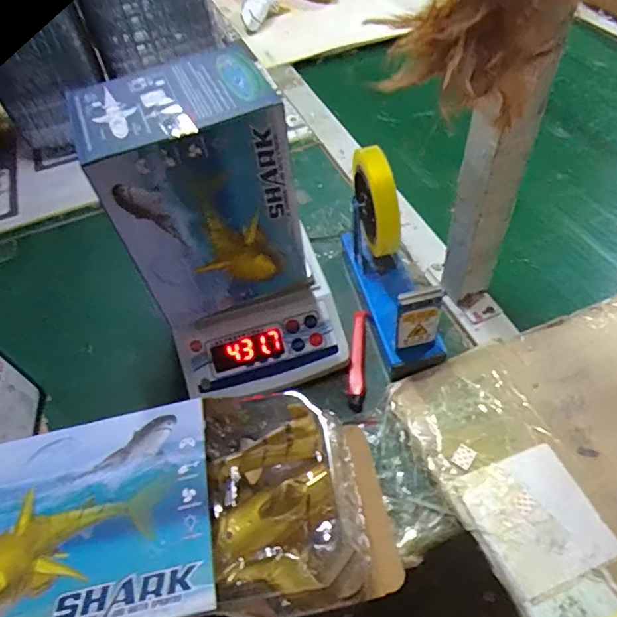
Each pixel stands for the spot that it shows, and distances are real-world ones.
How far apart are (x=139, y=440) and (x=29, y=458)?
9.2 centimetres

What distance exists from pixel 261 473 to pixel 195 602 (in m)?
0.12

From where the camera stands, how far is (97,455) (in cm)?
37.6

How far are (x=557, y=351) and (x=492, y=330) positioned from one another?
0.07m

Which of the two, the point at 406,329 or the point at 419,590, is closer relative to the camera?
the point at 406,329

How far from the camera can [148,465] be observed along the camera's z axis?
367 millimetres

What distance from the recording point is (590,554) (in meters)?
0.39

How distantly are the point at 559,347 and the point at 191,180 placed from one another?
16.04 inches

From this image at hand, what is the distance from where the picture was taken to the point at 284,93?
0.88 m

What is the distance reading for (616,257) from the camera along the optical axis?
0.60 metres

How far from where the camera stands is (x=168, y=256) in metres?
0.42

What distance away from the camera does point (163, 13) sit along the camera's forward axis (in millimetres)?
730

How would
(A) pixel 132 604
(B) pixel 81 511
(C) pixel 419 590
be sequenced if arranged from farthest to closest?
(C) pixel 419 590 → (B) pixel 81 511 → (A) pixel 132 604

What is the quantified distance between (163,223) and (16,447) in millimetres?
218

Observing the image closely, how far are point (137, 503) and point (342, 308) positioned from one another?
329 mm

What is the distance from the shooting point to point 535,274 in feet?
1.92

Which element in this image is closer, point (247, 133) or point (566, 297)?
point (247, 133)

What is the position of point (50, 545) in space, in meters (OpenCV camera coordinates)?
(-0.180, 0.165, 0.337)

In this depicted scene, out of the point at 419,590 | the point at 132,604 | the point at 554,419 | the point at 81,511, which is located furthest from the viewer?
the point at 419,590

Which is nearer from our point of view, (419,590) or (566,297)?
(566,297)

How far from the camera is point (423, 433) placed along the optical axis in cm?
46.4

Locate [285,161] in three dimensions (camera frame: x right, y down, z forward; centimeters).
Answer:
(-1.9, -12.1, 39.8)

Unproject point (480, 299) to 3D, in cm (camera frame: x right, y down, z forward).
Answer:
(20.0, -1.0, 56.3)
